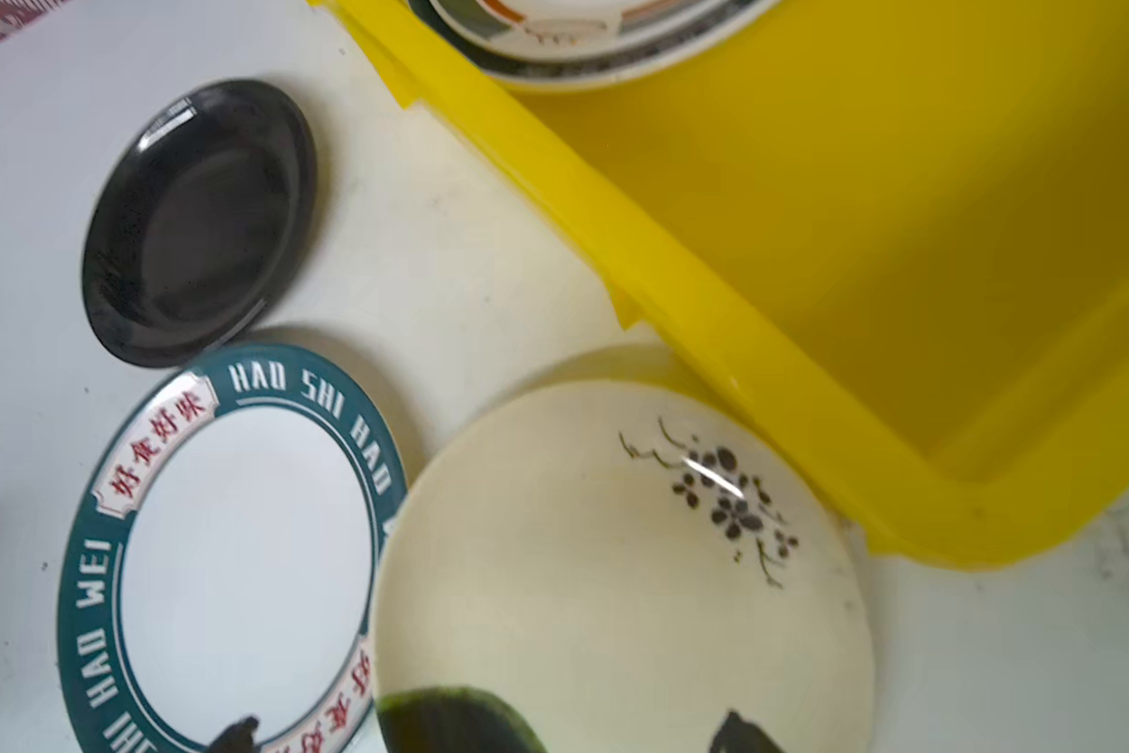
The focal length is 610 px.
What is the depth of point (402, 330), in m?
0.265
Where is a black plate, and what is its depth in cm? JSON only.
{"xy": [199, 219], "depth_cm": 32.5}
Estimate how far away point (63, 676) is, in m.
0.264
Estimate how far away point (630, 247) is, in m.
0.130
